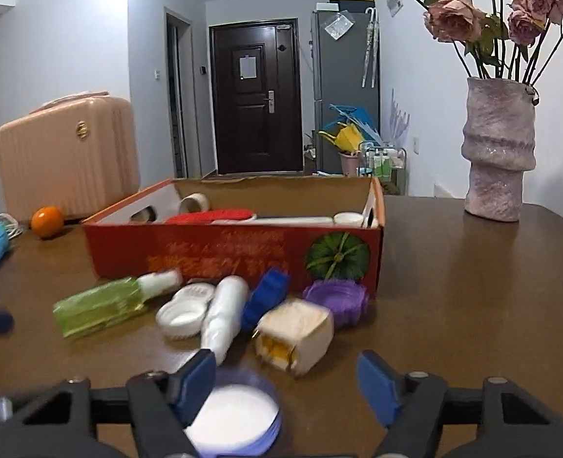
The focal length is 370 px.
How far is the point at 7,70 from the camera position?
2.516m

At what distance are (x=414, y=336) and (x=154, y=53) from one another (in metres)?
3.462

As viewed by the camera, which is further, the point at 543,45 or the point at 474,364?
the point at 543,45

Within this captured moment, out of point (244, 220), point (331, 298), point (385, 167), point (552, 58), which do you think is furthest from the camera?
point (385, 167)

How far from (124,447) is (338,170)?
307.7cm

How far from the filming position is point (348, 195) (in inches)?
20.76

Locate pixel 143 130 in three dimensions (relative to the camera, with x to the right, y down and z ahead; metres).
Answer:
(-1.179, -0.866, 2.908)

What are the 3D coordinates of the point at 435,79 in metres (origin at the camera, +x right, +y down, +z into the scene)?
(0.691, -0.697, 1.461)

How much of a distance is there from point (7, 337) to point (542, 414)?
416 mm

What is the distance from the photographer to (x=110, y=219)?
1.378 feet

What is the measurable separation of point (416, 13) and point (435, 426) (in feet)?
6.723

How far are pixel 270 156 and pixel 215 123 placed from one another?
884 mm

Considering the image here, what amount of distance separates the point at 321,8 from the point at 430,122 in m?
1.833

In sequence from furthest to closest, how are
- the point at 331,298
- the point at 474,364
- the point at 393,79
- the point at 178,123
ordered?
the point at 178,123 → the point at 393,79 → the point at 331,298 → the point at 474,364

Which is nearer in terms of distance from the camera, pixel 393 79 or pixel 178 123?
pixel 393 79

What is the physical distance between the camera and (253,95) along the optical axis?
465.6 cm

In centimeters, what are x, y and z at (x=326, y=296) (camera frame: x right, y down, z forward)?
(3.7, 5.6, 29.8)

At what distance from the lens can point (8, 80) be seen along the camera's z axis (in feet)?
8.350

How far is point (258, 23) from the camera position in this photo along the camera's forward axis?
4.301 metres

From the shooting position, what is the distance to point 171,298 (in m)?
0.346

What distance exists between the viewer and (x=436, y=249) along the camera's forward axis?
1.438ft

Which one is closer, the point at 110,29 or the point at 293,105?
the point at 110,29

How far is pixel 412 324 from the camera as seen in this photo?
0.945 ft
